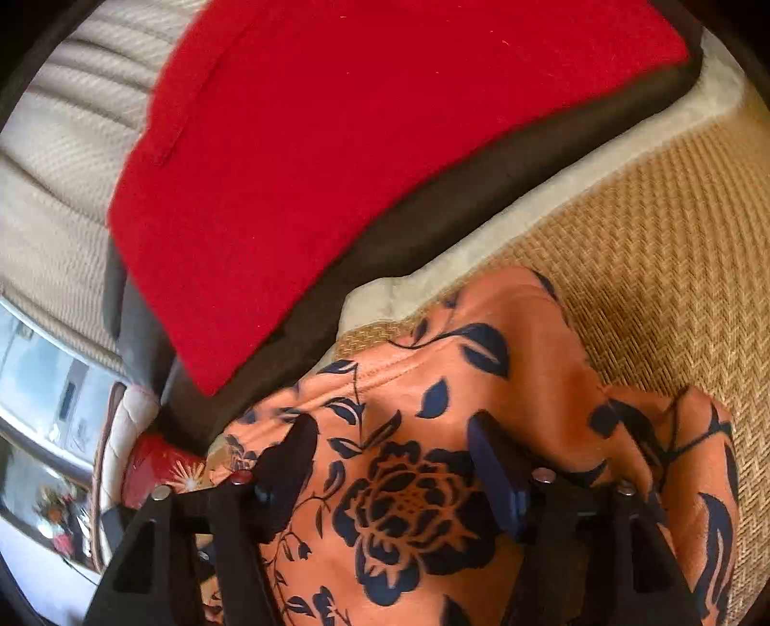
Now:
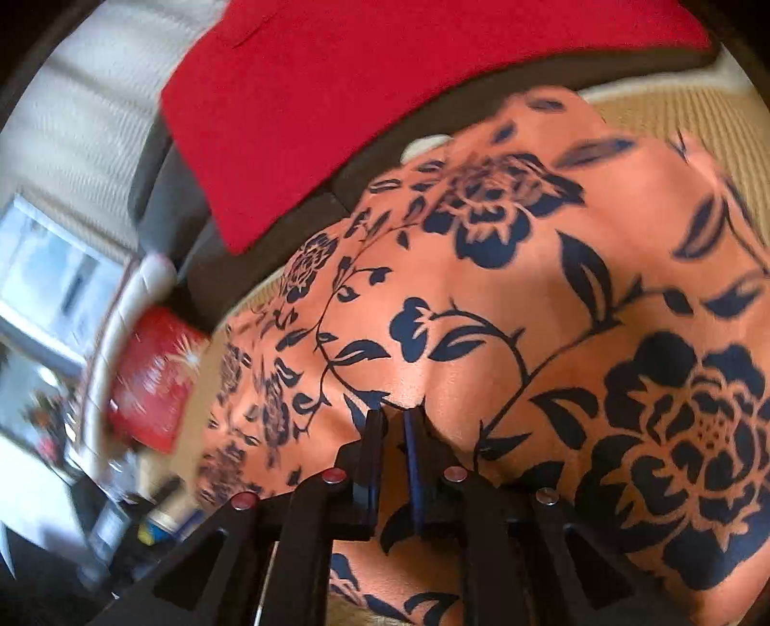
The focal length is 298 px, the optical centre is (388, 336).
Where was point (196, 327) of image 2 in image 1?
[189, 451]
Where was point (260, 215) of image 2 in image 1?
[220, 361]
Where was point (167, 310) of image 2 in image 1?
[157, 439]
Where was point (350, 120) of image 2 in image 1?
[279, 266]
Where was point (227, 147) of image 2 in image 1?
[173, 288]
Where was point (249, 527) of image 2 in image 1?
on the gripper
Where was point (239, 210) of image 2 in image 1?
[200, 354]
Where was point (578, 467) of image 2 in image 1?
on the gripper
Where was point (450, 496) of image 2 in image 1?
on the gripper
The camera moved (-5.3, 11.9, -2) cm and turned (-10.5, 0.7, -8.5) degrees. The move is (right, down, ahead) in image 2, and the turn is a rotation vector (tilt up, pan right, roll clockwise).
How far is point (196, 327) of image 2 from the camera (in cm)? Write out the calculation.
In image 1: (189, 451)
Lens distortion: too large to triangulate
Estimated depth ≈ 62.9 cm
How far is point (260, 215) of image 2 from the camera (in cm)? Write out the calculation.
In image 1: (220, 361)
Lens distortion: too large to triangulate
Estimated depth ≈ 41.0 cm
